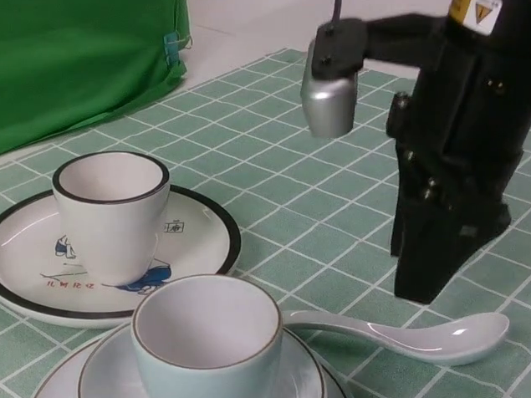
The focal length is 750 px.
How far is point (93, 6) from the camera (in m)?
0.749
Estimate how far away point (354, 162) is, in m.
0.709
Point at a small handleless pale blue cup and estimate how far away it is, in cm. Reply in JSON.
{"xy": [206, 323], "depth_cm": 39.6}
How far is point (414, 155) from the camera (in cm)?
38.8
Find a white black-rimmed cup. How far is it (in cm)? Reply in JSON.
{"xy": [113, 183], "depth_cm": 52.2}
